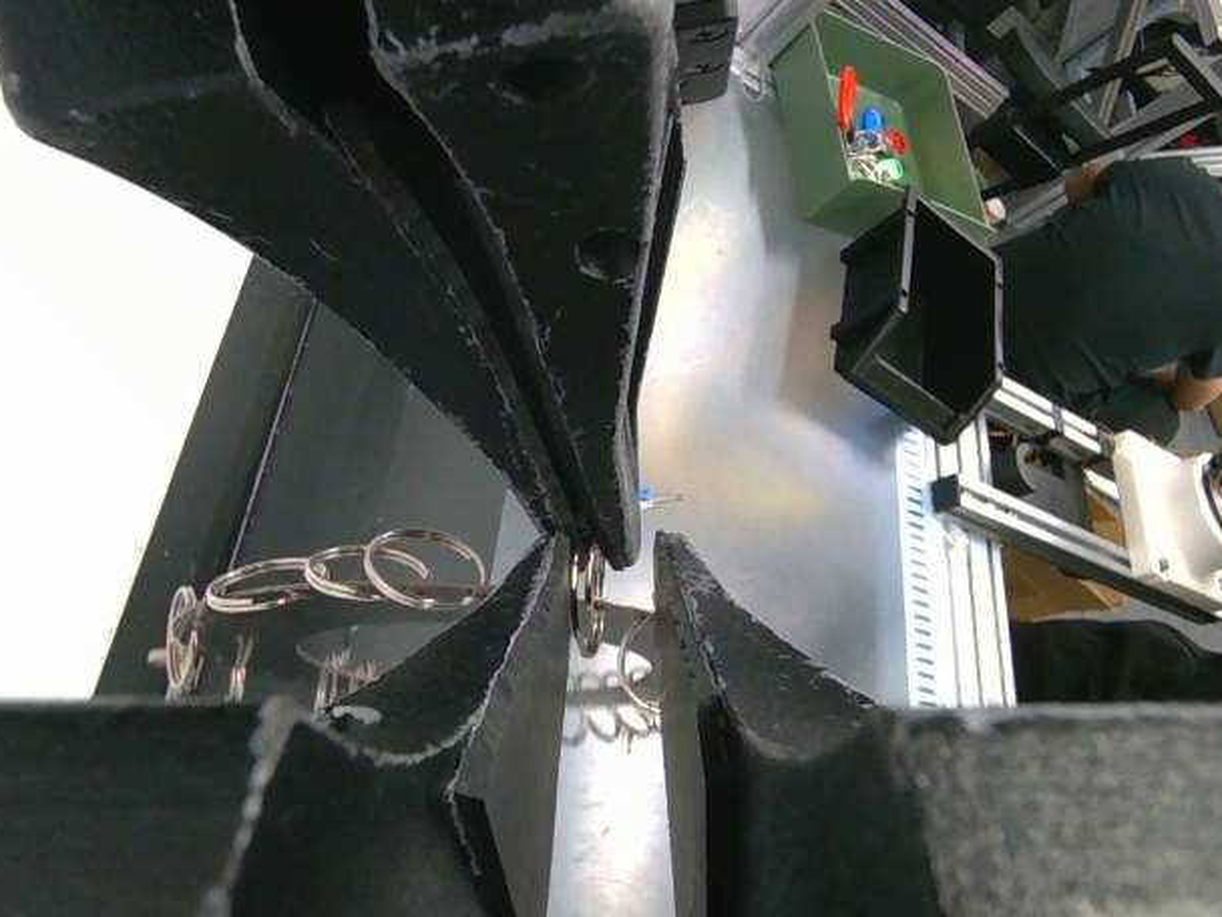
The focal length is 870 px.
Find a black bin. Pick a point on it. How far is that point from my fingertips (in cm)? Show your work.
Where the fingertips would meet: at (617, 551), depth: about 14.9 cm
Black bin: at (919, 354), depth: about 75.5 cm
Ahead = object depth - fingertip depth = 75.5 - 14.9 = 60.6 cm
Right of the fingertips: about 25.6 cm
Down from the fingertips: about -9.5 cm
Distance = sqrt(ahead^2 + right^2 + down^2) = sqrt(60.6^2 + 25.6^2 + (-9.5)^2) = 66.5 cm
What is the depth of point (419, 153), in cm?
8.2
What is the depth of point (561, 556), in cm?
12.8
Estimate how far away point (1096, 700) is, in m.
0.869
